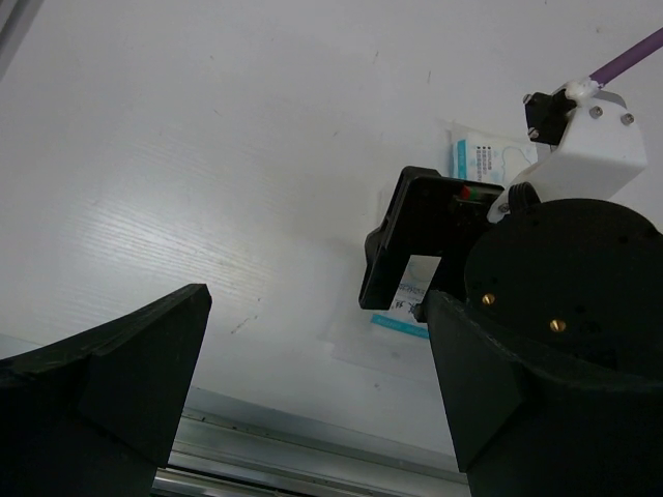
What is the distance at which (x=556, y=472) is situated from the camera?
70mm

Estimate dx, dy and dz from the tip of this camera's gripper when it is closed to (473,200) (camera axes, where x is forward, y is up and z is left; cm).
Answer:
(7.3, 4.5, -8.4)

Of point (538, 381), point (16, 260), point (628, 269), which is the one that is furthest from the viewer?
point (16, 260)

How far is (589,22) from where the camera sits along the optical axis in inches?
20.29

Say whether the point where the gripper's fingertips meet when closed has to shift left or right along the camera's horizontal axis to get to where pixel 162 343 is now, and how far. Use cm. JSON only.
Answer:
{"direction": "left", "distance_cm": 4.0}

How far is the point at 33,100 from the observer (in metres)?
0.348

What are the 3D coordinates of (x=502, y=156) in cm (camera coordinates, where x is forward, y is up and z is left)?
(41.0, 9.7, -17.4)

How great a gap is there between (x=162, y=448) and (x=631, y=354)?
13.0 cm

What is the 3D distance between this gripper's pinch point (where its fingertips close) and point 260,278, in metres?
0.233

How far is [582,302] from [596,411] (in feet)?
0.240

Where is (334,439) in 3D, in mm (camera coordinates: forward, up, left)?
(379, -175, -2)

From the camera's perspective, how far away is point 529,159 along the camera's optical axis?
41.7 cm

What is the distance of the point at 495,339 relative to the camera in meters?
0.096

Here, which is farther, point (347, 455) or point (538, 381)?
point (347, 455)

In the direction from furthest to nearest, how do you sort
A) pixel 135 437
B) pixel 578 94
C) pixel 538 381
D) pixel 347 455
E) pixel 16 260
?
1. pixel 347 455
2. pixel 16 260
3. pixel 578 94
4. pixel 135 437
5. pixel 538 381

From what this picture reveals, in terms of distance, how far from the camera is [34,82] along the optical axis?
350mm

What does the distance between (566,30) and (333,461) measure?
0.572 meters

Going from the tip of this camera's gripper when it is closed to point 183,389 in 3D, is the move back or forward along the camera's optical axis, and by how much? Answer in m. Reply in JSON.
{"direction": "back", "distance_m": 0.022}

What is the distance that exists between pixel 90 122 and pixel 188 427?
28.4 centimetres

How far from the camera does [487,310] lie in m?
0.134

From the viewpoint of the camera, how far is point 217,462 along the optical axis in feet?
1.189

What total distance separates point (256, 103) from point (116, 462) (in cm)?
36.3

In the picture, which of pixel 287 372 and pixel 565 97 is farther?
pixel 287 372

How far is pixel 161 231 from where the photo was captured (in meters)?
0.359

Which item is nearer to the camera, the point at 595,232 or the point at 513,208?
the point at 595,232

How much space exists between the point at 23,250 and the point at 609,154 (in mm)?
412

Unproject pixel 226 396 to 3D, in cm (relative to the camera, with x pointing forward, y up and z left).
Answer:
(35.7, -12.6, 9.2)
